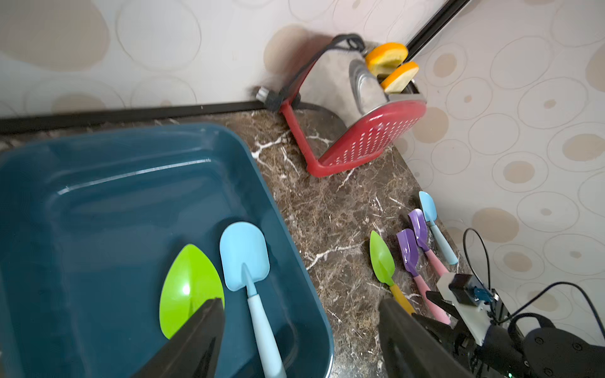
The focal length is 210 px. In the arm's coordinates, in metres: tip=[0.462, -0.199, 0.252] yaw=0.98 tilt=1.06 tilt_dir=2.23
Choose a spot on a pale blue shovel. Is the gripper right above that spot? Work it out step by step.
Pale blue shovel: at (244, 256)
Going straight down, the gripper lands at: (211, 313)
Gap right in the picture: about 0.031 m
Gap up in the picture: about 0.069 m
Picture right, in the arm's axes = (cos(yaw), sin(yaw)) = (cos(0.98), sin(0.98)) = (0.557, 0.830)
Picture up, in the arm's axes = (-sin(yaw), cos(yaw)) = (-0.830, 0.557)
Move = gap right * picture right + gap up * picture up = 0.031 * (0.557, 0.830) + 0.069 * (-0.830, 0.557) = (-0.040, 0.064) m
New position = tip + move = (0.462, -0.199) + (-0.040, 0.064) = (0.422, -0.135) m
Length of the move = sqrt((-0.040)^2 + 0.064^2) = 0.075 m
Lined up (within 0.02 m)? 0.075 >= 0.02, so no
